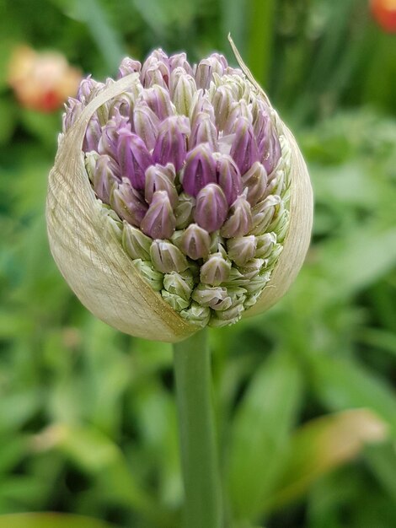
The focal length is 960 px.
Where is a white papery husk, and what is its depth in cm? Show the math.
Pixel: (107, 253)
Edge pixels: (49, 225), (299, 266)
Apparent size = sqrt((299 - 49)^2 + (266 - 225)^2) = 253 px
Real size: about 3.8 cm
Distance = focal length * real size / apparent size = 960 * 3.8 / 253 = 14.4 cm
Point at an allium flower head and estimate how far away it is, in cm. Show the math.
Pixel: (176, 196)
Edge pixels: (161, 50), (189, 333)
Apparent size = sqrt((189 - 161)^2 + (333 - 50)^2) = 284 px
Real size: about 4.3 cm
Distance = focal length * real size / apparent size = 960 * 4.3 / 284 = 14.5 cm
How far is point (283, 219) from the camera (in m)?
0.15
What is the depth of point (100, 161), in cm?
14.1
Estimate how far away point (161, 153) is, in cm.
13.9
